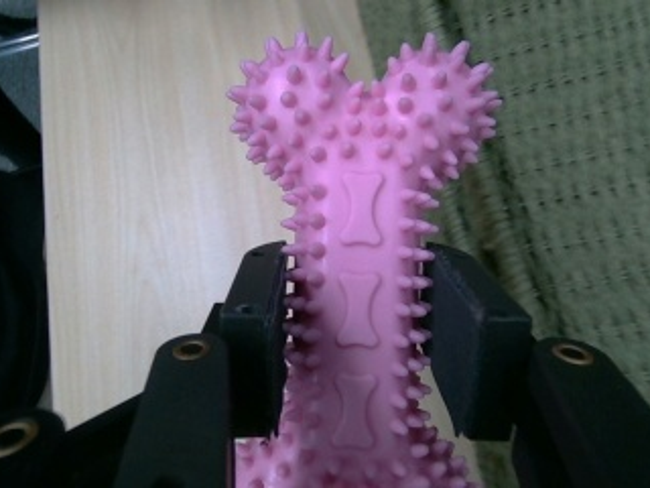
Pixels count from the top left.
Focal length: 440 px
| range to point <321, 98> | 81 mm. |
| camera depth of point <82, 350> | 270 mm. |
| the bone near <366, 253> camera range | 81 mm. |
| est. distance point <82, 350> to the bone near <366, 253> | 256 mm. |
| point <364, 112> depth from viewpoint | 84 mm. |
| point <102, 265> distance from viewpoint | 283 mm. |
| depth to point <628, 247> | 247 mm. |
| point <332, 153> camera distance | 83 mm. |
